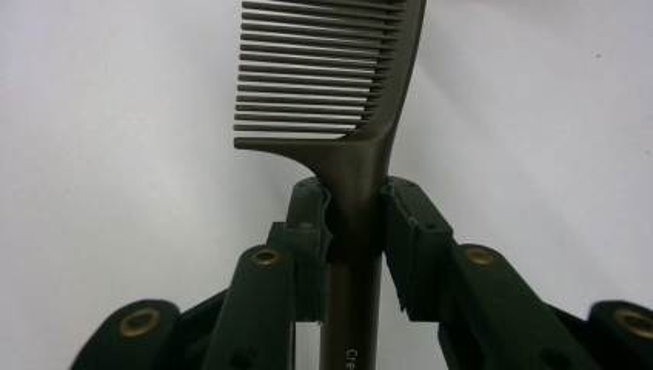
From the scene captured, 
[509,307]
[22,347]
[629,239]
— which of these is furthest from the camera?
[629,239]

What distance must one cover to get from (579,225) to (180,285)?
197 millimetres

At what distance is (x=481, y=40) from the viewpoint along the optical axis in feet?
0.599

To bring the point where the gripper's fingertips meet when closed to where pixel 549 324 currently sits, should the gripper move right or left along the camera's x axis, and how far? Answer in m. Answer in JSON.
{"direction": "right", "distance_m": 0.026}

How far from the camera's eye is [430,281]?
0.246 ft

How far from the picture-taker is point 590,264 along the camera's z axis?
16.5 cm

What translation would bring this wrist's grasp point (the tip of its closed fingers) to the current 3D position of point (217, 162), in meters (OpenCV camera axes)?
(-0.061, -0.017, 0.051)

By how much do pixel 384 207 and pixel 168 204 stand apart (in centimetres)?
11.0

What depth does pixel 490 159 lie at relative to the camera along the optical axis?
0.171m

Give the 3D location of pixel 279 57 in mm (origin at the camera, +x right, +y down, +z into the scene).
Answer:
(-13, -35, 92)

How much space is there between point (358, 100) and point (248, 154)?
3.34 inches

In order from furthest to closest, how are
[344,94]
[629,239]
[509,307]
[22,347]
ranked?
[629,239] → [22,347] → [344,94] → [509,307]

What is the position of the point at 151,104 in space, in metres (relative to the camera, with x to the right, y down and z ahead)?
(-0.087, -0.040, 0.166)

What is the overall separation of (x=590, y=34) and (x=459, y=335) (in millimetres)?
206

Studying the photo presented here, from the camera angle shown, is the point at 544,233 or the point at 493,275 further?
the point at 544,233

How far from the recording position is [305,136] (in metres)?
0.096

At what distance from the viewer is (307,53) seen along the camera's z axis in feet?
0.303

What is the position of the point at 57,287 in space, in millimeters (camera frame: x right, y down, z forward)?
(-121, 46, 149)

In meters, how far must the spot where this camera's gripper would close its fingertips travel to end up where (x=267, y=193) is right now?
0.062

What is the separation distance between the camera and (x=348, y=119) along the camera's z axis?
95 millimetres

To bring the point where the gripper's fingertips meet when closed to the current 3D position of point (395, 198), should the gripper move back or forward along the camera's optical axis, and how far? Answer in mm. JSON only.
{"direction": "back", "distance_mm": 23}

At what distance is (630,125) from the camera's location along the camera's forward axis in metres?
0.179

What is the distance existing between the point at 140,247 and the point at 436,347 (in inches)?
5.68

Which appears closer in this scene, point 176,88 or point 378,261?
point 378,261

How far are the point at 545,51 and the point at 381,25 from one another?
0.144m

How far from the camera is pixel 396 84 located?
3.69 inches
